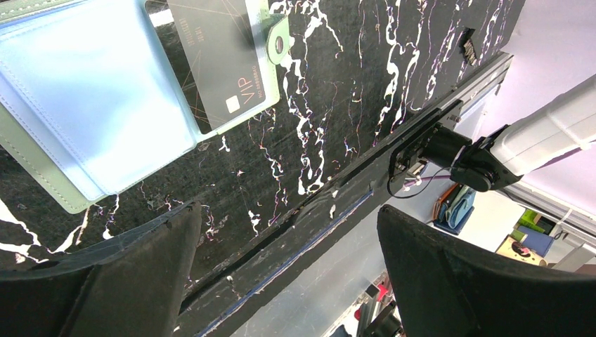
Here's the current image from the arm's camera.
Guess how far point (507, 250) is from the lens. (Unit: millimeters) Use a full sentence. The image puts point (507, 250) at a depth of 2581 millimetres.
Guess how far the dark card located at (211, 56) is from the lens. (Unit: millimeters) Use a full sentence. The image puts the dark card located at (211, 56) at a depth of 178 millimetres.
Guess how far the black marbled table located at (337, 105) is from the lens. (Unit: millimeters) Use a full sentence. The image puts the black marbled table located at (337, 105) at a depth of 308 millimetres.
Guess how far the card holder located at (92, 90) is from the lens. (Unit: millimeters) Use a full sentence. The image puts the card holder located at (92, 90) at a depth of 147 millimetres.
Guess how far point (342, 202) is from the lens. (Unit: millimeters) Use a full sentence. The image puts point (342, 202) at a depth of 439 millimetres.
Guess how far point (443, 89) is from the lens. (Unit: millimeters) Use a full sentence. The image puts point (443, 89) at a depth of 472 millimetres.
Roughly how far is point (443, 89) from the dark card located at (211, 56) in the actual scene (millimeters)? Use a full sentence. The straight-line distance between point (443, 89) and the dark card located at (211, 56) is 413 millimetres.
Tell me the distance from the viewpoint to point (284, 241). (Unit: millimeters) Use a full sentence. Point (284, 241) is at a depth of 384 millimetres.
